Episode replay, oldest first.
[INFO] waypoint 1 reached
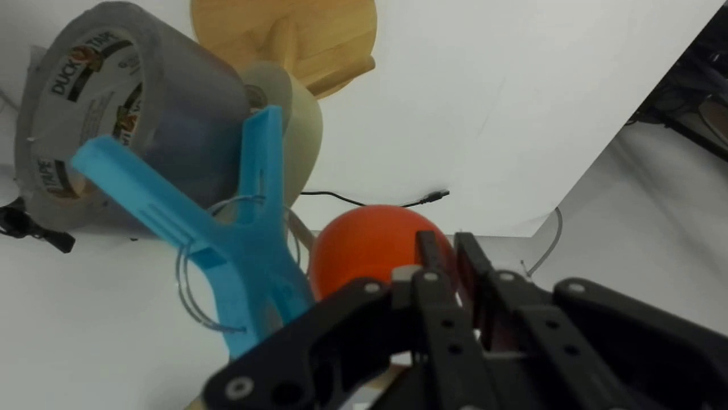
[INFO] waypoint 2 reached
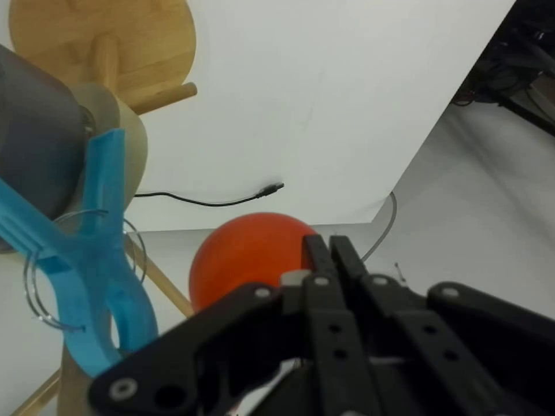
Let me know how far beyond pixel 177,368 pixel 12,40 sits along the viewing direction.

The gap is 272 mm.

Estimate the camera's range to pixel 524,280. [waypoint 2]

Approximately 799 mm.

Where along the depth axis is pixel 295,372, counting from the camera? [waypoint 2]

About 94 mm.

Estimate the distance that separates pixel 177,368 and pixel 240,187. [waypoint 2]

Approximately 516 mm.

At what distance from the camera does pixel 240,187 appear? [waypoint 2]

Estimated at 601 mm.

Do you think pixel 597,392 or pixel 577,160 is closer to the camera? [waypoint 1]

Pixel 597,392.

